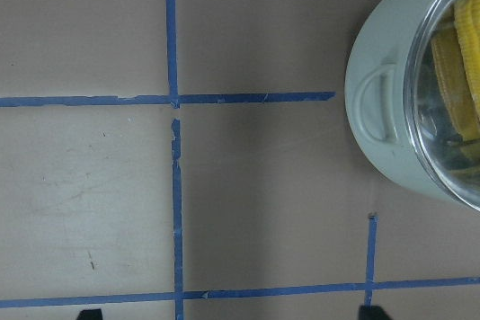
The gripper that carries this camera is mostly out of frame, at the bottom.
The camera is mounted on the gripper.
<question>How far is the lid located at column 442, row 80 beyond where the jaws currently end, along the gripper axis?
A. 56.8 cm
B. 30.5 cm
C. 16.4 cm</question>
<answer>B</answer>
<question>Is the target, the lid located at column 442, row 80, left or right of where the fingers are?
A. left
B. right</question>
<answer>B</answer>
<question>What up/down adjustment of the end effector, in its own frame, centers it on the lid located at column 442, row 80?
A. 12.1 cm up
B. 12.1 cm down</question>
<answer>A</answer>
